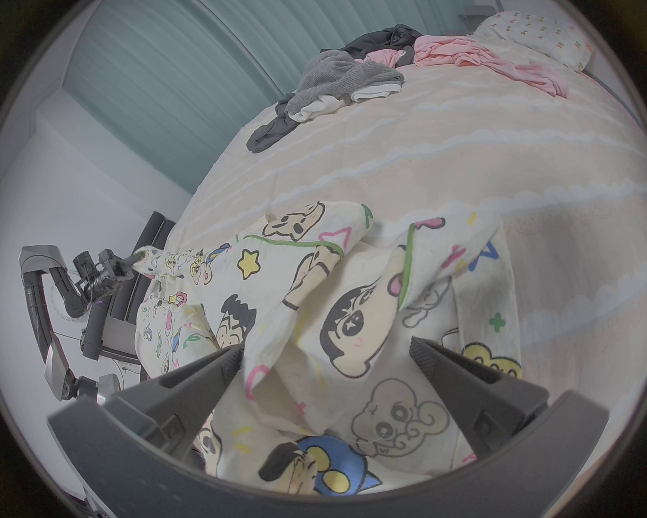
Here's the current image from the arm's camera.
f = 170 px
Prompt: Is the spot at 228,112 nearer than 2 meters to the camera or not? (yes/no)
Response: yes

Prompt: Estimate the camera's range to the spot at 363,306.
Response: 0.064 meters

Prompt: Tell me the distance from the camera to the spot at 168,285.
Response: 0.241 meters

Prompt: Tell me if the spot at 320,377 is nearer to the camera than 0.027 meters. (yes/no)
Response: no

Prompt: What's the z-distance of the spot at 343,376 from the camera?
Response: 0.061 meters

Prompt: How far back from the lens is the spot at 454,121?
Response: 0.121 meters

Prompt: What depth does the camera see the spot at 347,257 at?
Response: 0.090 meters

